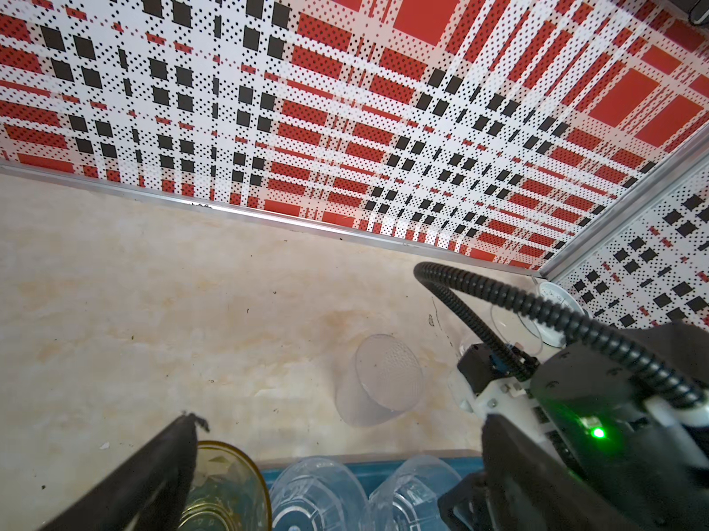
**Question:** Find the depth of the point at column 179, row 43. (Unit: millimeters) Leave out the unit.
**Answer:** 358

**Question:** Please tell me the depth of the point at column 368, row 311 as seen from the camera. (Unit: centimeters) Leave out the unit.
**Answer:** 47.9

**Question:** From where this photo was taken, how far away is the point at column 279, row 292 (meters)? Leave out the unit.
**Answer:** 0.436

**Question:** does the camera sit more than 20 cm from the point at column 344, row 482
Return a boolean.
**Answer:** true

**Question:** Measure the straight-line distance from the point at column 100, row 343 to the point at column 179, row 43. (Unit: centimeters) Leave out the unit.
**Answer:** 34.8

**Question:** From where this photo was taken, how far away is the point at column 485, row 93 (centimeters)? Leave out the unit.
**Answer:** 46.8

